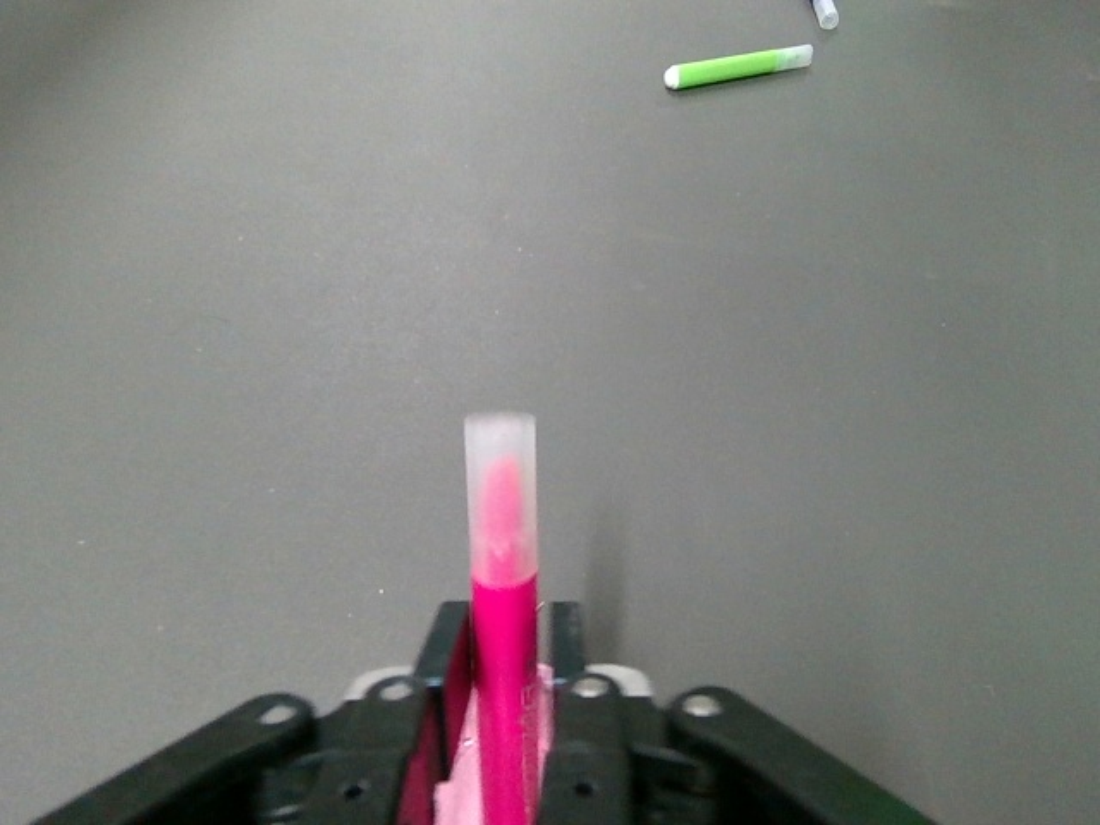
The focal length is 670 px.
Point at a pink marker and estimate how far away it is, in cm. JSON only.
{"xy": [494, 602], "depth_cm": 14.3}
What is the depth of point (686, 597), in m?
0.284
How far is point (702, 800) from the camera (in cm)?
10.6
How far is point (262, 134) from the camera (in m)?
0.425
